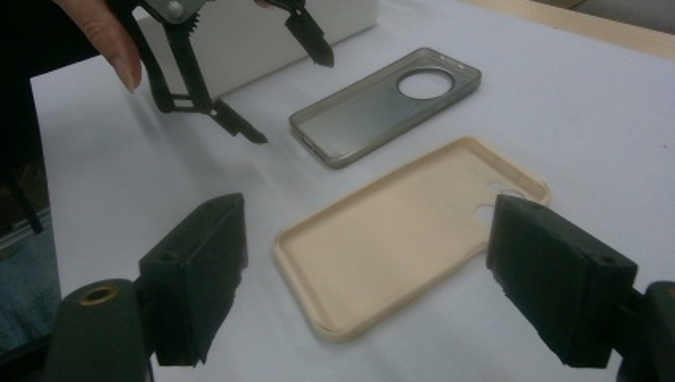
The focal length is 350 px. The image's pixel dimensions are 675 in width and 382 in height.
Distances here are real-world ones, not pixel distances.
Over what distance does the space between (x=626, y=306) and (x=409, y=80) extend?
0.30 metres

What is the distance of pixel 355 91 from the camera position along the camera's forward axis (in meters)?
0.33

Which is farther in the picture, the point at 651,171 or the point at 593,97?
the point at 593,97

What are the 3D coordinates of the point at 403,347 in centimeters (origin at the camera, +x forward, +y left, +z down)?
(17.7, -3.4, 8.0)

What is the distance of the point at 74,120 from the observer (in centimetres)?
36.9

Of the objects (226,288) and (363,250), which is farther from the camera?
(363,250)

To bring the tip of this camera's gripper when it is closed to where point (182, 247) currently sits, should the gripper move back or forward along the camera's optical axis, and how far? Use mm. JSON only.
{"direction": "back", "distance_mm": 44}

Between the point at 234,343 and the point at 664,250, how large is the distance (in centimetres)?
24.4

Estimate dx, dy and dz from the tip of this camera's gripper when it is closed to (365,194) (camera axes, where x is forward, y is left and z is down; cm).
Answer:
(13.2, -1.1, -0.4)

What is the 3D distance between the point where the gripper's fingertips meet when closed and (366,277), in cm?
10.3

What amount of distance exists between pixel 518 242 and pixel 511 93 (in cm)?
26.4

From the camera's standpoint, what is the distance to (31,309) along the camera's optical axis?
0.874 feet

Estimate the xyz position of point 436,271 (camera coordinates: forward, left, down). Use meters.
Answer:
(0.201, -0.058, 0.047)

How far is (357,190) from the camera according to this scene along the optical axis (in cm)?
24.1

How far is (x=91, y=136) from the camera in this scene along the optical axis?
1.134 ft

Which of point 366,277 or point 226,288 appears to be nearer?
point 226,288

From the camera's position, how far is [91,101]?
39.1cm

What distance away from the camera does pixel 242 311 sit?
202mm

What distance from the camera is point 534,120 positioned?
27.7 cm

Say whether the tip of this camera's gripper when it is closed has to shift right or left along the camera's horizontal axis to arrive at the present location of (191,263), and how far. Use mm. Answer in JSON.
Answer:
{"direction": "left", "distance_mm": 37}

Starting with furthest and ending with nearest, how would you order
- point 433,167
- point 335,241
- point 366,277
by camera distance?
point 433,167 → point 335,241 → point 366,277

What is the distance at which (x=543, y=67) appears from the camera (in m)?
0.32

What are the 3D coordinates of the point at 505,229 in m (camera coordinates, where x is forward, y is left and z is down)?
(0.090, -0.044, 0.010)

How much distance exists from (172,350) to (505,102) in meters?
0.31

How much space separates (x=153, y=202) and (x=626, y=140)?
0.36 meters

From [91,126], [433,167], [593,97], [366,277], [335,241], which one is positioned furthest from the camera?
[91,126]

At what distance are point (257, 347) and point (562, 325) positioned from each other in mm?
157
